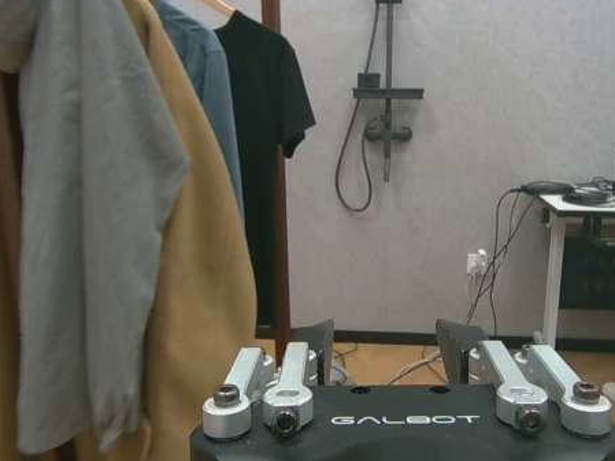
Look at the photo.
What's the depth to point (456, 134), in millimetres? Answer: 2016
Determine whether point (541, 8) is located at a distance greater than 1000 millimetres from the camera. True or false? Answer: True.
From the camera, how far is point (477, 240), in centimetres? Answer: 212.6
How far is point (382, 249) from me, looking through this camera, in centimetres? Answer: 221.1
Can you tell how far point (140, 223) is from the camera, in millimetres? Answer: 609
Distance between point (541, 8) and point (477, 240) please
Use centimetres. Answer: 97.8
